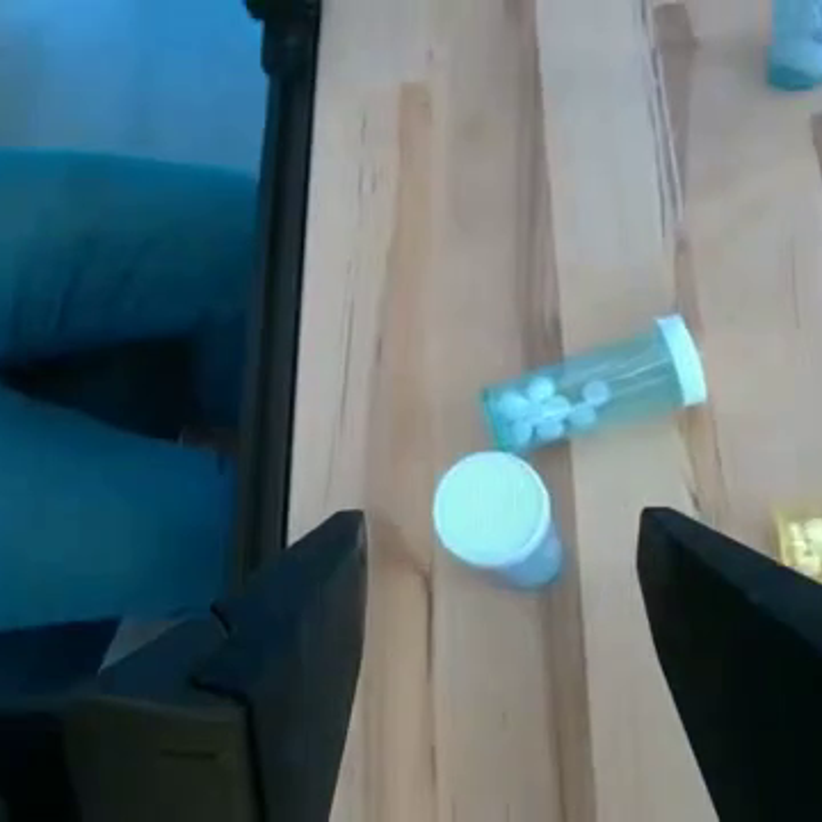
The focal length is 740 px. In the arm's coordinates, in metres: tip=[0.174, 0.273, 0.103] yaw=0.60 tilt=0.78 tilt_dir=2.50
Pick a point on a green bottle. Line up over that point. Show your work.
Green bottle: at (594, 389)
Going straight down, the gripper lands at: (602, 613)
Error right in the image: about 0.003 m
Error up in the image: about 0.063 m
Image right, in the arm's axes = (cos(yaw), sin(yaw)) = (cos(0.60), sin(0.60)) = (0.825, 0.565)
Image up, in the arm's axes = (-sin(yaw), cos(yaw)) = (-0.565, 0.825)
Move = error right * image right + error up * image up = 0.003 * (0.825, 0.565) + 0.063 * (-0.565, 0.825) = (-0.033, 0.054) m
Goal = tip + move = (0.174, 0.273) + (-0.033, 0.054) = (0.141, 0.327) m
Length of the move = sqrt((-0.033)^2 + 0.054^2) = 0.063 m
Lined up already (within 0.02 m)? 0.063 >= 0.02, so no
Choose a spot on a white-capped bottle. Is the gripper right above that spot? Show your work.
White-capped bottle: at (496, 514)
Going straight down, the gripper lands at: (602, 613)
Error right in the image: about -0.016 m
Error up in the image: about 0.016 m
Image right, in the arm's axes = (cos(yaw), sin(yaw)) = (cos(0.60), sin(0.60)) = (0.825, 0.565)
Image up, in the arm's axes = (-sin(yaw), cos(yaw)) = (-0.565, 0.825)
Move = error right * image right + error up * image up = -0.016 * (0.825, 0.565) + 0.016 * (-0.565, 0.825) = (-0.022, 0.004) m
Goal = tip + move = (0.174, 0.273) + (-0.022, 0.004) = (0.152, 0.277) m
Length of the move = sqrt((-0.022)^2 + 0.004^2) = 0.022 m
Lined up (within 0.02 m)? 0.022 >= 0.02, so no
